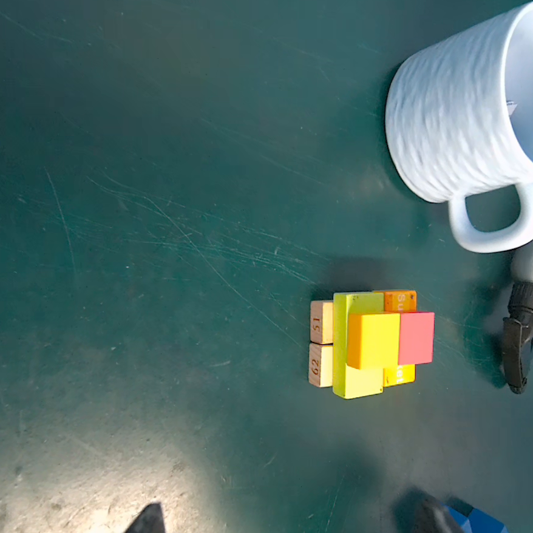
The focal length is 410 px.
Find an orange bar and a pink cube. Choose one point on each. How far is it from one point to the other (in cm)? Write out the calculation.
Orange bar: pixel (401, 301), depth ≈ 26.7 cm
Pink cube: pixel (416, 337), depth ≈ 25.5 cm
Difference in the image plane ≈ 2.2 cm
Depth difference = 26.7 - 25.5 = 1.2 cm
Distance = √(difference in the image plane² + depth difference²) = √(2.2² + 1.2²) = 2.5 cm
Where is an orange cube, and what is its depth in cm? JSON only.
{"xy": [371, 340], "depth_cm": 23.8}
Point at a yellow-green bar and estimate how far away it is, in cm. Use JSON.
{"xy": [356, 382], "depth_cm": 25.0}
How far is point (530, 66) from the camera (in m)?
0.257
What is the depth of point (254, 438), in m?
0.250
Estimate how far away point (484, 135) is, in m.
0.232
